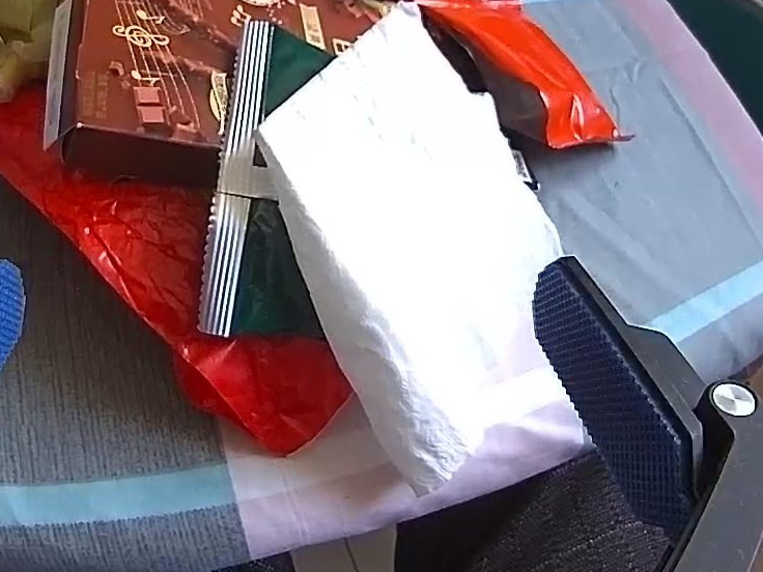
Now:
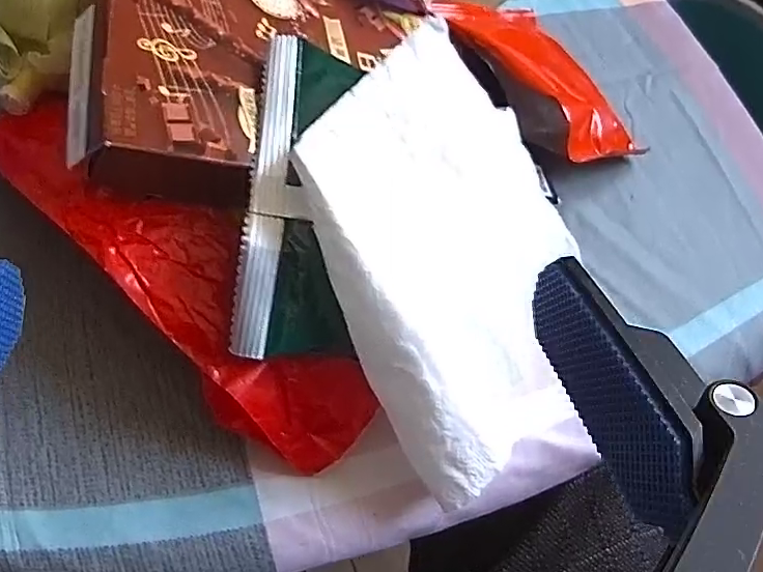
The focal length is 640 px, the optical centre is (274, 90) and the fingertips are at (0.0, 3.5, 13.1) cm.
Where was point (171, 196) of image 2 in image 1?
[145, 178]
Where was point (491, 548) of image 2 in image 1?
[473, 537]
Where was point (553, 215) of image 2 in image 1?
[531, 200]
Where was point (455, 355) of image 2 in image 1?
[427, 341]
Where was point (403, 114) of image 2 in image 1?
[372, 97]
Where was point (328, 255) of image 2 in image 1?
[294, 235]
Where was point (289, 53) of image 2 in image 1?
[261, 38]
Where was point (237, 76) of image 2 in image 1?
[210, 61]
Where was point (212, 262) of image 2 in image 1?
[184, 243]
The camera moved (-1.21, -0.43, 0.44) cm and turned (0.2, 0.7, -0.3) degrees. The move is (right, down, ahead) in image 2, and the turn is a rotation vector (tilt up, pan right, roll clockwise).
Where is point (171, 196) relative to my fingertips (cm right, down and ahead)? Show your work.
In image 1: (145, 178)
Lens distortion: small
With the camera's turn undone = (145, 178) rotated by (-0.2, -0.7, 0.3) degrees = (136, 180)
Shift in x = 136 - 171 = -35 px
Pixels from centre = 136 - 274 = -138 px
Depth = (focal length * move right - pixels from centre * move ahead) / shift = (640 * (-1.21) - (-138) * 0.44) / (-35) = (-774.4 - (-60.72)) / (-35) = -713.68 / (-35) = 20.4 cm
Right of the camera = (x - centre x) * depth / focal length = (171 - 274) * 20.4 / 640 = -3.3 cm
Down from the camera = (y - centre y) * depth / focal length = (196 - 90) * 20.4 / 640 = 3.4 cm
Offset = (right, down, depth) - fingertips = (-3.3, 3.4, 20.4) - (0.0, 3.5, 13.1) = (-3.3, -0.1, 7.3) cm
If I closed now, would that point be between the fingertips? no
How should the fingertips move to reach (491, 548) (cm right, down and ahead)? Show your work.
In image 1: (473, 537)
Lens distortion: too large to triangulate
Depth by eye ≈ 22.3 cm
Right of the camera ≈ 9.9 cm
Down from the camera ≈ 20.9 cm
Offset = (right, down, depth) - fingertips = (9.9, 20.9, 22.3) - (0.0, 3.5, 13.1) = (9.9, 17.4, 9.2) cm
If I closed now, would that point be between the fingertips? no
